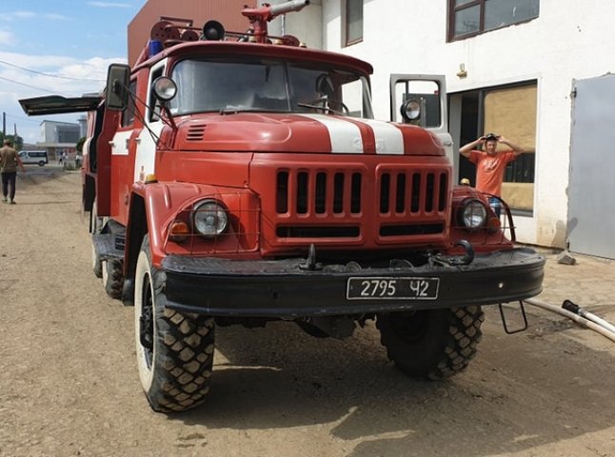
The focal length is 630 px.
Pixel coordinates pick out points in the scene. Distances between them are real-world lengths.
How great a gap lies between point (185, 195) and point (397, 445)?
1.83m

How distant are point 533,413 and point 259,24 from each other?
3866 millimetres

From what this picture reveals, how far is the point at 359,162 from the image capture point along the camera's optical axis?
3.56 m

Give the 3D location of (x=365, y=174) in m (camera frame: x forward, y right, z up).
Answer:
(3.56, 0.33, 0.30)

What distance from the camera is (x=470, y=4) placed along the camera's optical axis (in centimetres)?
1065

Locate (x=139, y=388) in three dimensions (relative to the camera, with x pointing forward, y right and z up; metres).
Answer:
(4.18, -1.12, -1.06)

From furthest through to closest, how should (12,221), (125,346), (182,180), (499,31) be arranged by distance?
(12,221) → (499,31) → (125,346) → (182,180)

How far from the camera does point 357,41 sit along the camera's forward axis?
45.6 ft

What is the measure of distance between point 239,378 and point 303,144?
5.96 ft

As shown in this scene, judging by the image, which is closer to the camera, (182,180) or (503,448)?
(503,448)

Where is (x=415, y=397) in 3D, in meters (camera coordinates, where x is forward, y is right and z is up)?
(4.18, 0.72, -1.12)

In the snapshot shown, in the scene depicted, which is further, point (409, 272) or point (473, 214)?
point (473, 214)

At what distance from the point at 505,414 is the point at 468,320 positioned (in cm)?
66

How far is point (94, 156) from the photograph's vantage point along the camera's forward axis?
26.0ft

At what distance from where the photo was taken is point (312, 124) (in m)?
3.68

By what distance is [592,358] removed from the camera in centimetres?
502

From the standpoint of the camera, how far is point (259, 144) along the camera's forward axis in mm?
3555

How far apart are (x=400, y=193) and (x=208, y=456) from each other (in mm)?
1812

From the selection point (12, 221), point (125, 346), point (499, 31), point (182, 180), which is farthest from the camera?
point (12, 221)

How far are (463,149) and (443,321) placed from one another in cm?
450

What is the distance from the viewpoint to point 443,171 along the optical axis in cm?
383

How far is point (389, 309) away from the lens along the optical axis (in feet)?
10.8

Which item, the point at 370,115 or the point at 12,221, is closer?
the point at 370,115
